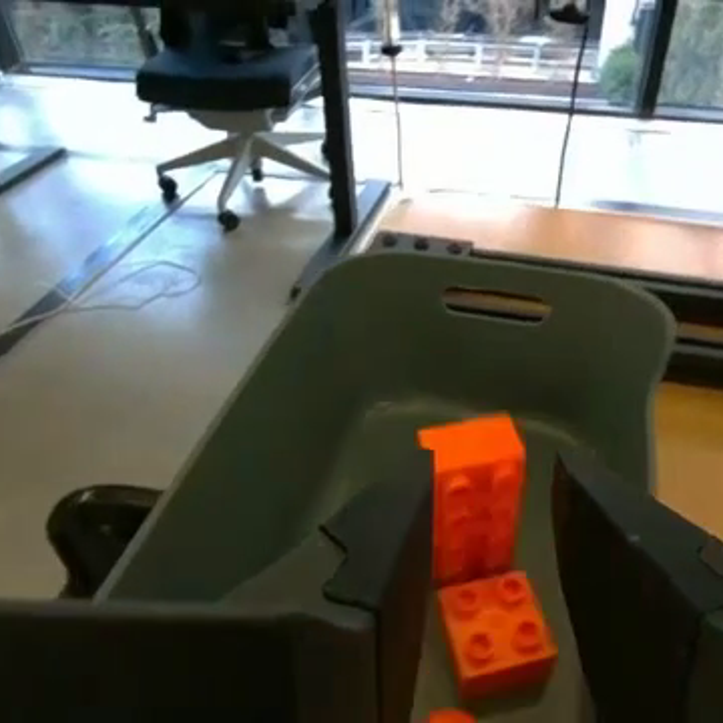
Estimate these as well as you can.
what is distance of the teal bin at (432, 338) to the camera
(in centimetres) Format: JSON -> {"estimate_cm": 30.8}
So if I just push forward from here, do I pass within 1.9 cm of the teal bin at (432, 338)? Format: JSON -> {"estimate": false}
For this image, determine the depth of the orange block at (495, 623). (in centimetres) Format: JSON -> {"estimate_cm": 20.6}
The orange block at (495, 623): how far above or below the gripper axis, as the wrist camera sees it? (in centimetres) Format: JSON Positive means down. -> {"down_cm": 9.1}
